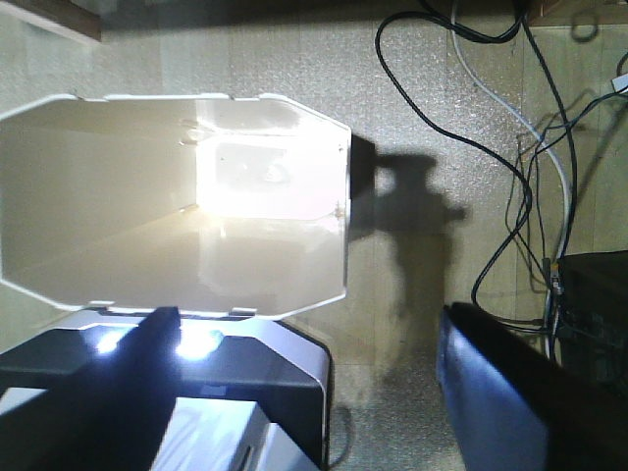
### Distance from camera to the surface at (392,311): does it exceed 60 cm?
Yes

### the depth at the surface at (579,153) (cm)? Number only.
86.0

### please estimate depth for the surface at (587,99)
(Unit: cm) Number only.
85.1

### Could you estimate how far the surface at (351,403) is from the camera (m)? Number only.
0.951

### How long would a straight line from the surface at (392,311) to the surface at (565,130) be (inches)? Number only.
17.5

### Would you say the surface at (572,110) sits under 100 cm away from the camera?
Yes

